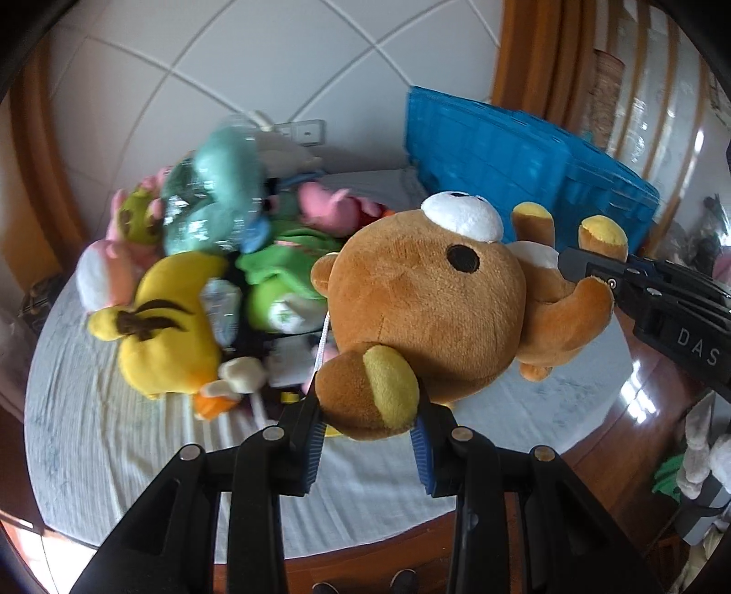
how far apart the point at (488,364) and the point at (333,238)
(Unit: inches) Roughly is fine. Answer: about 16 in
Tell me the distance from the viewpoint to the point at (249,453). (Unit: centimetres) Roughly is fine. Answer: about 7 cm
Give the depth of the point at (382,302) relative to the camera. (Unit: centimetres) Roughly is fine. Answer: about 11 cm
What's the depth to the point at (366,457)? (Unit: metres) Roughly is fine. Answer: about 0.30 m
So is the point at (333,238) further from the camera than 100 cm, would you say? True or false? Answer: false
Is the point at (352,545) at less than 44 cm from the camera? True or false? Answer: true
